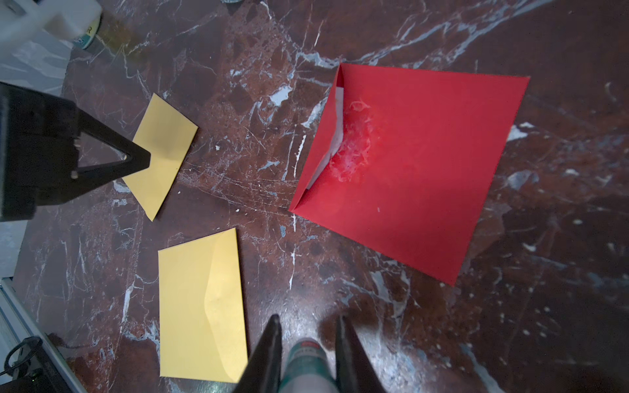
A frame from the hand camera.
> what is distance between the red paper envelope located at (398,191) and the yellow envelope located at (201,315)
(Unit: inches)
7.4
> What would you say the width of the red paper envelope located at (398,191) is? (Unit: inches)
4.3
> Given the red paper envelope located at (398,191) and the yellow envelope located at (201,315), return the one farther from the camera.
yellow envelope
